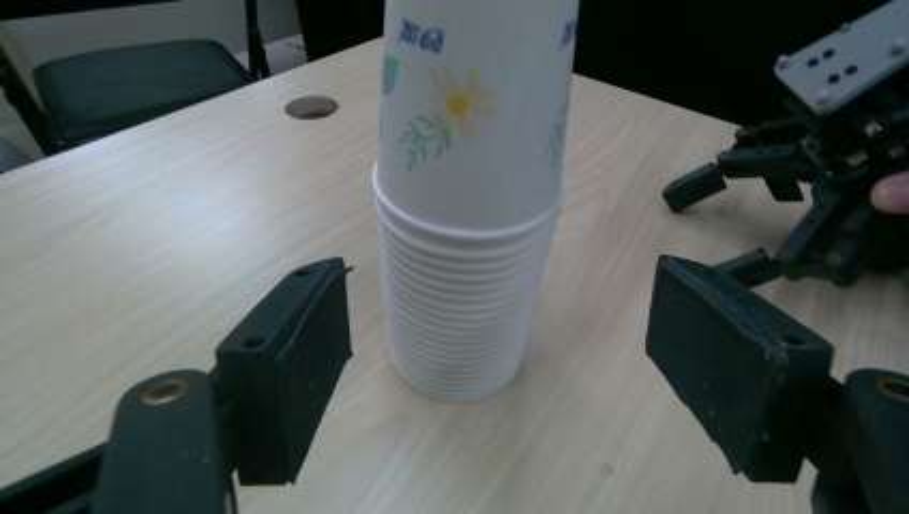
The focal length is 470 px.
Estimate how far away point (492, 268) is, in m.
0.168
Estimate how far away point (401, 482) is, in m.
0.201
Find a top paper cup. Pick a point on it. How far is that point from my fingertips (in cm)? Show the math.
Where the fingertips would meet: at (494, 288), depth ≈ 11.4 cm
Top paper cup: at (479, 52), depth ≈ 12.4 cm
Ahead = object depth − fingertip depth = 12.4 − 11.4 = 1.0 cm
Right of the fingertips ≈ -0.3 cm
Down from the fingertips ≈ -6.2 cm
Straight-line distance = √(ahead² + right² + down²) = √(1.0² + (-0.3)² + (-6.2)²) = 6.3 cm
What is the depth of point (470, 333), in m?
0.192
